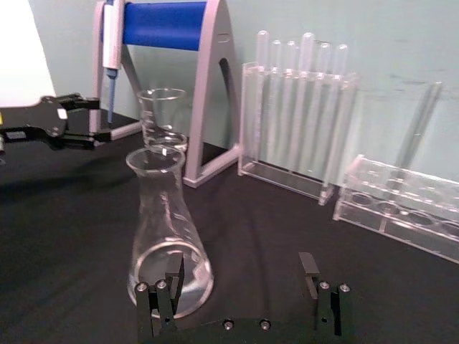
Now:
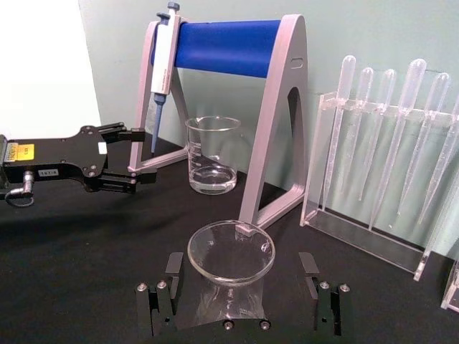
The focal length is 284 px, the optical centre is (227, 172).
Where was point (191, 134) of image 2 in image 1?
[143, 104]
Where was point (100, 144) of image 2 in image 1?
[59, 110]
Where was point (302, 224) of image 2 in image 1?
[240, 174]
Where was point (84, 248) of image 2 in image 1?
[54, 202]
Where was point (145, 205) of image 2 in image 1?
[106, 168]
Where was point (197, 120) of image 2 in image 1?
[149, 92]
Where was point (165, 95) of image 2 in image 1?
[116, 70]
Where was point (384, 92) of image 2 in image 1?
[289, 59]
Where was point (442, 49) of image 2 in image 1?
[330, 25]
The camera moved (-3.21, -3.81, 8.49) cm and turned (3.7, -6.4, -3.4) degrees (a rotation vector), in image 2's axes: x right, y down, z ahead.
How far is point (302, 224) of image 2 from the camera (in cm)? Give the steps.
In image 1: (240, 174)
Lens distortion: small
With the camera's turn undone = (240, 174) rotated by (-3.7, 6.4, 3.4) degrees = (271, 194)
Disparity in x = 271 - 302 = -31 px
Pixels from centre = 271 - 227 = 44 px
Depth = (focal length · move right - pixels from centre · move ahead) / disparity = (284 · (-3.21) - 44 · 8.49) / (-31) = (-911.64 - 373.56) / (-31) = -1285.2 / (-31) = 41.5 cm
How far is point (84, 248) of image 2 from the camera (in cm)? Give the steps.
In image 1: (54, 202)
Lens distortion: small
With the camera's turn undone = (54, 202) rotated by (-3.7, 6.4, 3.4) degrees = (92, 209)
Disparity in y = 209 - 248 = -39 px
Pixels from centre = 209 - 172 = 37 px
Depth = (focal length · move down - pixels from centre · move ahead) / disparity = (284 · (-3.81) - 37 · 8.49) / (-39) = (-1082.04 - 314.13) / (-39) = -1396.17 / (-39) = 35.8 cm
